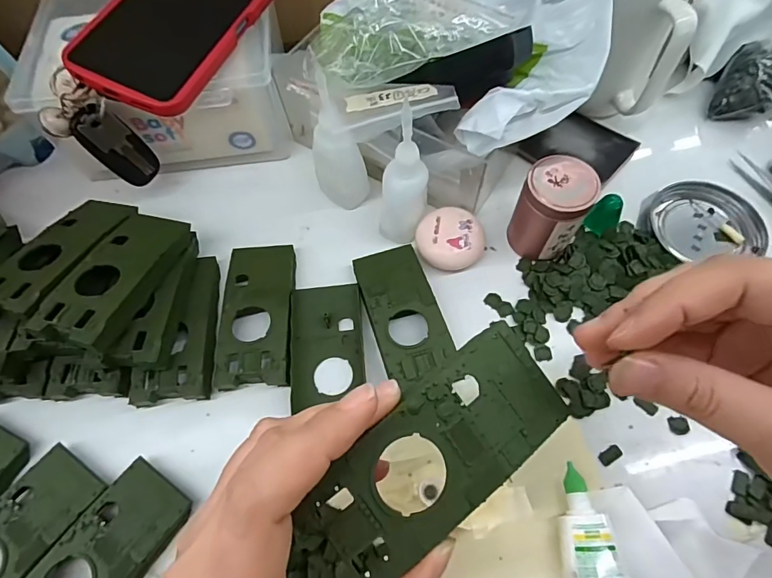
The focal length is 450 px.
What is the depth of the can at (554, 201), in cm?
31.1
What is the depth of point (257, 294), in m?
0.301
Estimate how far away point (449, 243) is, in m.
0.317
